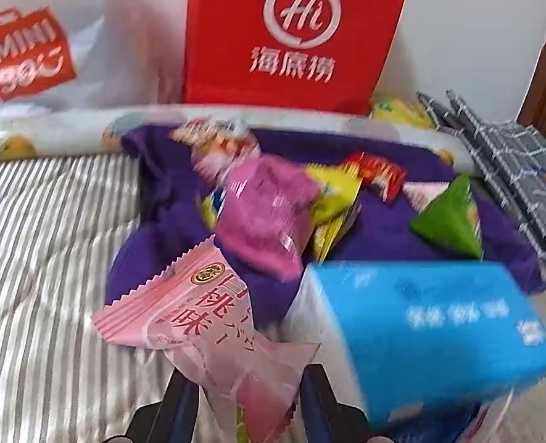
<question>How much extra depth does the spot at pixel (538, 272) have over the spot at pixel (79, 255)?</question>
<answer>approximately 76 millimeters</answer>
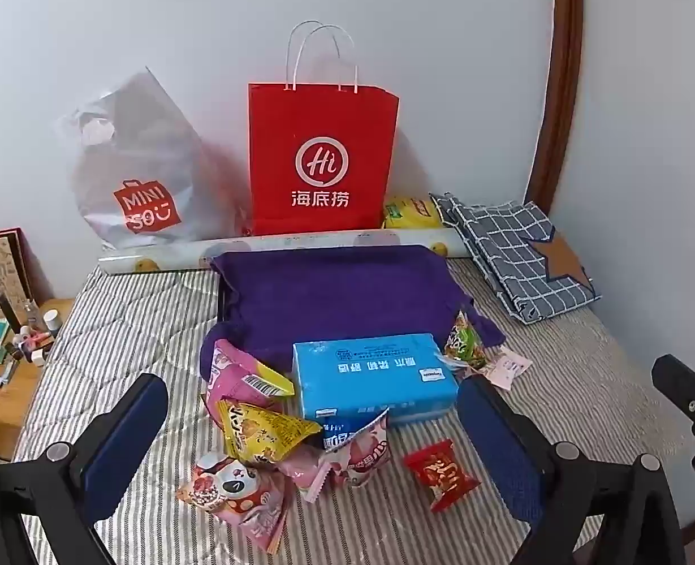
<question>How much extra depth does the spot at pixel (551, 56) have over the spot at pixel (249, 405)?</question>
<answer>approximately 317 millimeters</answer>
